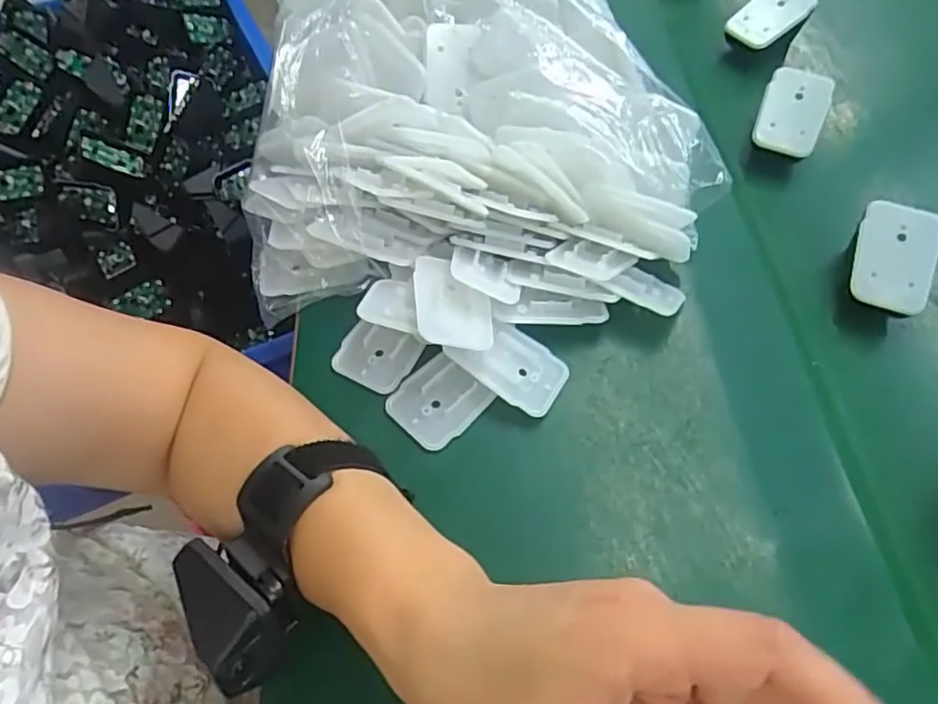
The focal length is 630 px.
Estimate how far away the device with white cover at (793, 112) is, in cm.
45.0
